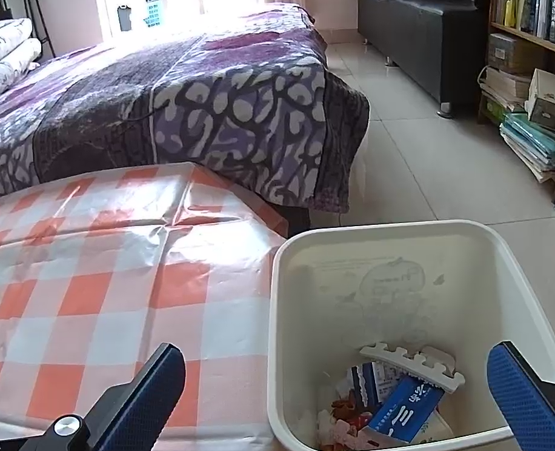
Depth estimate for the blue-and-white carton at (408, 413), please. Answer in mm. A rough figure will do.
359 millimeters.
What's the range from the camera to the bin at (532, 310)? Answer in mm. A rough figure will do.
248 millimeters.
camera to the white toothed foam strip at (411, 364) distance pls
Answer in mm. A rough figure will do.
396 millimeters.
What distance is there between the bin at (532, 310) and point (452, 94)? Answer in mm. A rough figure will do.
1038 millimeters.
